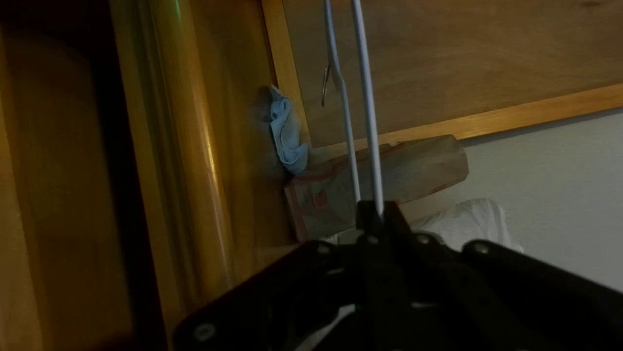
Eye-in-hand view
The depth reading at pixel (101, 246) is 0.501 meters.
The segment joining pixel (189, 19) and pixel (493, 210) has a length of 0.489 meters.
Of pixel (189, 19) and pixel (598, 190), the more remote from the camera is pixel (598, 190).
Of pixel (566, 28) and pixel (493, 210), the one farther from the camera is pixel (566, 28).
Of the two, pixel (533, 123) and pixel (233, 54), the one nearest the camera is pixel (233, 54).
